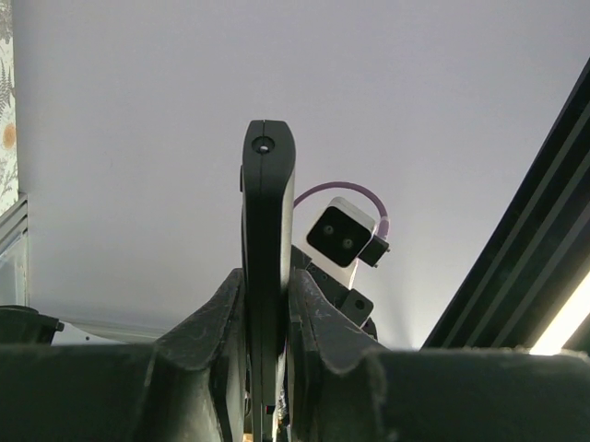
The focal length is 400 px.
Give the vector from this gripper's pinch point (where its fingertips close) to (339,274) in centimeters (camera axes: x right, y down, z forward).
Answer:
(4.4, 2.3, 17.2)

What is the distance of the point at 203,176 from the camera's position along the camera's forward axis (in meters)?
0.737

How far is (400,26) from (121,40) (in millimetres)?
452

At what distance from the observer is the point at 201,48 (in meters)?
0.637

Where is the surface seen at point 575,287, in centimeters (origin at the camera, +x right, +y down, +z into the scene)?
(135.0, 32.3, 195.0)

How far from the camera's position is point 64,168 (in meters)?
0.691

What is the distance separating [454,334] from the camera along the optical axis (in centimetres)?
254.0

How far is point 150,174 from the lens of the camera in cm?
72.1

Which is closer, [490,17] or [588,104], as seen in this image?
[490,17]

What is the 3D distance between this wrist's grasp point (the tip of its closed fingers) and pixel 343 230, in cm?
17.2

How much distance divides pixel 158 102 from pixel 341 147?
1.102 feet

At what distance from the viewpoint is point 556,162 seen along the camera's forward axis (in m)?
2.069

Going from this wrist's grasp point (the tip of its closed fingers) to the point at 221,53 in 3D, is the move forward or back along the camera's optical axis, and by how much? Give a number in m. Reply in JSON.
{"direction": "forward", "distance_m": 0.497}

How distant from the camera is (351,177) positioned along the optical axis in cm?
77.6

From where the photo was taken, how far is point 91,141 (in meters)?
0.677

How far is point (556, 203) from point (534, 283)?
1.405 ft

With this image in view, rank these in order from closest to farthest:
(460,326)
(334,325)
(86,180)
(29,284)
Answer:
(334,325), (86,180), (29,284), (460,326)

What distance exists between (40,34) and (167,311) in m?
0.574

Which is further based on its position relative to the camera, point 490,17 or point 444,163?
point 444,163

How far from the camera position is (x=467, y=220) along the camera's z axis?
0.858 meters

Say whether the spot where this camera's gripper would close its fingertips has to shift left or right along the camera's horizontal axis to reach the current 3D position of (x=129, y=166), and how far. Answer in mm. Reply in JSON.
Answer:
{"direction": "left", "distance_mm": 293}

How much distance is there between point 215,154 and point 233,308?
65.1cm

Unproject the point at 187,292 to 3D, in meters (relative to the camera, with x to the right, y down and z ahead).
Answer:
(-0.235, 0.156, 0.851)

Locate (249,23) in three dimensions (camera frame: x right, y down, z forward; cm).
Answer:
(-7.4, -31.6, 63.2)

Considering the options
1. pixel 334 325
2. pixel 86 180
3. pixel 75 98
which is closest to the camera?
pixel 334 325

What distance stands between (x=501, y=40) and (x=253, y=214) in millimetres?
763

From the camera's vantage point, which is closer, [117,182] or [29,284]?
[117,182]
